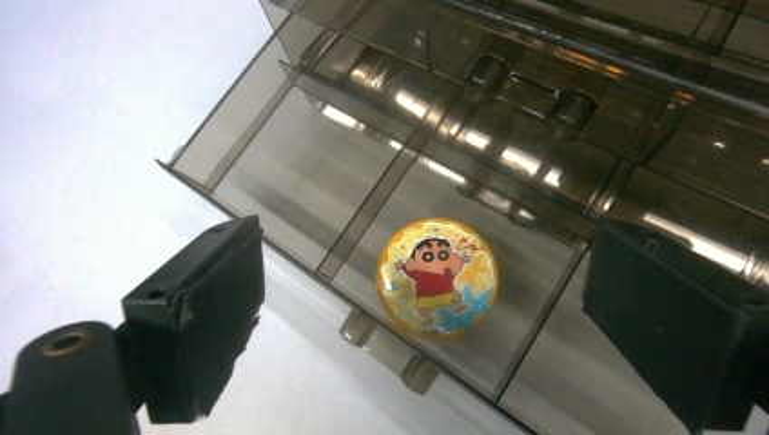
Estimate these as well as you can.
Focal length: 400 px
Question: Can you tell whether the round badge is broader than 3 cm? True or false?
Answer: True

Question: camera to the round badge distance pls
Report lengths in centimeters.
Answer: 14.2 cm

